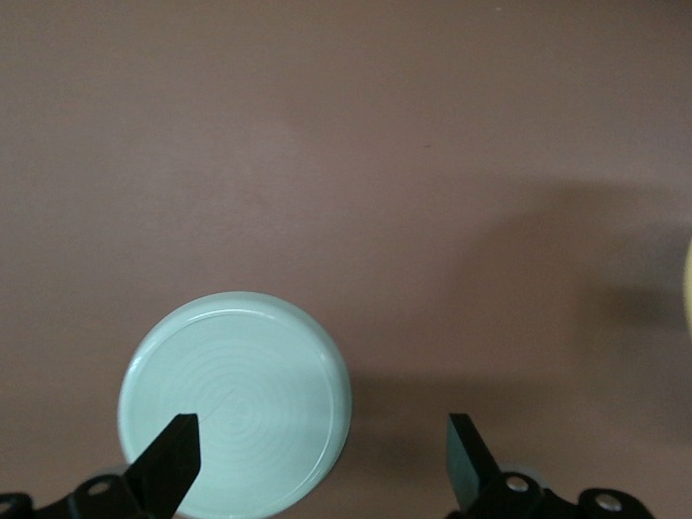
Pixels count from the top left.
**sideways move needed to align with the green plate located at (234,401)?**
left: 77 millimetres

**Quick check: fingertips to the green plate, along the approach axis, how far?**
146 millimetres

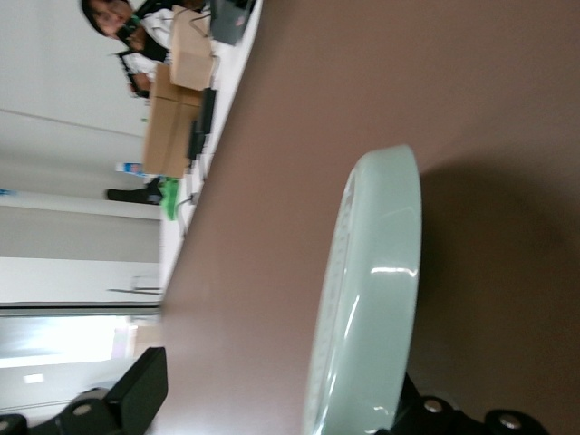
**sideways move needed to align with the plate located at (376,289)?**
right: 38 millimetres

